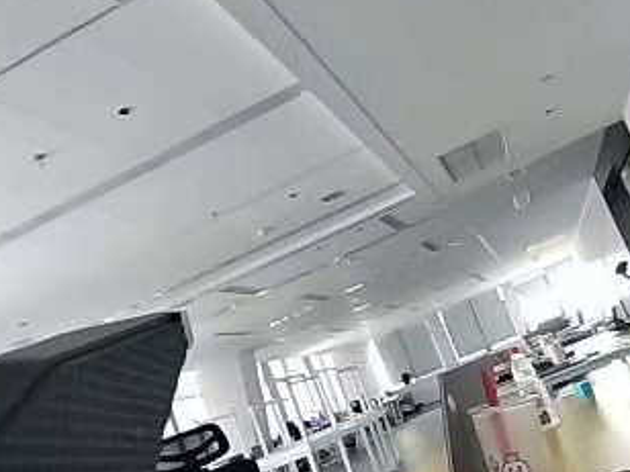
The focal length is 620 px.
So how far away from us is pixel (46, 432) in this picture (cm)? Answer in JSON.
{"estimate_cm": 7.0}
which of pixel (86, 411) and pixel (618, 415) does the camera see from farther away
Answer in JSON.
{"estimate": "pixel (618, 415)"}
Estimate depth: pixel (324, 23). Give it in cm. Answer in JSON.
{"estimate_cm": 267.6}
